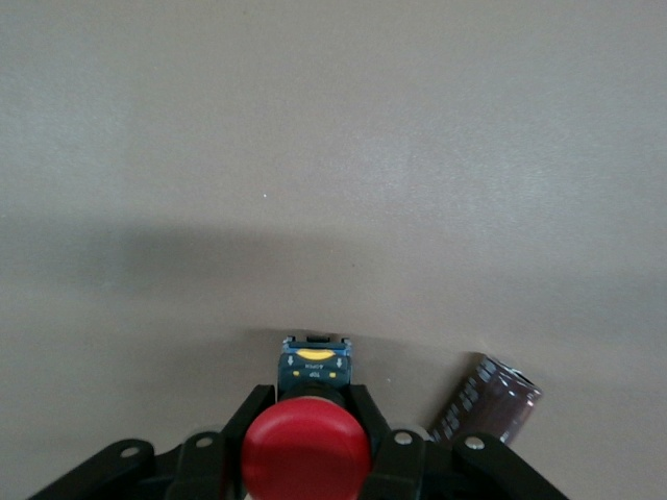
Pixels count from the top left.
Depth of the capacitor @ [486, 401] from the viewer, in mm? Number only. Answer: 185
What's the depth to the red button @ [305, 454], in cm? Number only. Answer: 11.7
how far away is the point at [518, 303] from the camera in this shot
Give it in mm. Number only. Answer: 201
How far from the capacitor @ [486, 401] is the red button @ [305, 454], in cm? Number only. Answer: 10.4
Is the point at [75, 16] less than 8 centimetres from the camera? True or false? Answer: false
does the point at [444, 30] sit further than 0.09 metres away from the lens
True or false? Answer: true
